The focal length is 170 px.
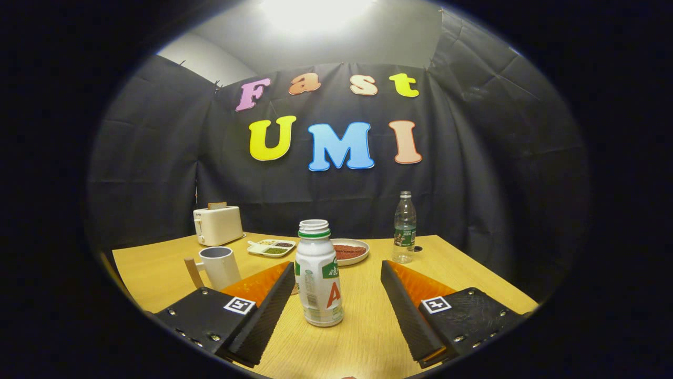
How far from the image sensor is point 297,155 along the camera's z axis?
2.800ft

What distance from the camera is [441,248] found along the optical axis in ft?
1.572

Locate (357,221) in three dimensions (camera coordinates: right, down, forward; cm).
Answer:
(8.7, 14.6, 85.2)

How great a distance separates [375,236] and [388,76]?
1143 millimetres

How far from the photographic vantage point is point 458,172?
0.772m

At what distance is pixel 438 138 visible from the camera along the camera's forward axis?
808mm

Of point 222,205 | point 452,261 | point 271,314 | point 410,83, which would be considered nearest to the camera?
point 271,314

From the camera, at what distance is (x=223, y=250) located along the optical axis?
283 mm

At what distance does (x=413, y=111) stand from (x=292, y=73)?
84.2 centimetres

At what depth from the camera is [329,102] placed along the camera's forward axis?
84.1 centimetres

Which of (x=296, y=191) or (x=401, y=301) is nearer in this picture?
(x=401, y=301)

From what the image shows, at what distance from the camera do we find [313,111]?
0.845 meters

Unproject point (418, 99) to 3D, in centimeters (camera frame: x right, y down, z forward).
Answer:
(48.5, -68.2, 82.0)

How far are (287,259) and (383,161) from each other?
677 millimetres

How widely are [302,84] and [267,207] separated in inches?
34.72

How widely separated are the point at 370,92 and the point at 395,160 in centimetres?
50.0

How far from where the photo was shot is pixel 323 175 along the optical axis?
852 millimetres

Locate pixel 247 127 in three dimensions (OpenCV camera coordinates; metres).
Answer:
(-0.559, -0.480, 0.855)

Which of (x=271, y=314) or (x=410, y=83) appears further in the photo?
(x=410, y=83)

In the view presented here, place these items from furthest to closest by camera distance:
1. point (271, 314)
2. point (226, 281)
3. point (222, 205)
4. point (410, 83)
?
point (410, 83) → point (222, 205) → point (226, 281) → point (271, 314)

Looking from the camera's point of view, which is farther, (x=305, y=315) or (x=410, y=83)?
(x=410, y=83)

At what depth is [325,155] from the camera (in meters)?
0.852

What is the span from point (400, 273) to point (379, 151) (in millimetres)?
811
